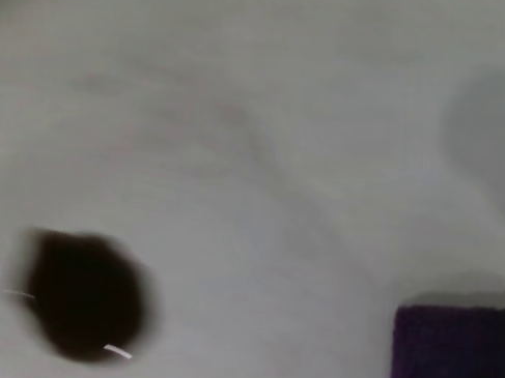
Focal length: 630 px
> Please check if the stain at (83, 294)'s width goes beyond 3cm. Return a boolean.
true
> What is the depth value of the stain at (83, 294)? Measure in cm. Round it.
The stain at (83, 294) appears at a camera distance of 24cm.
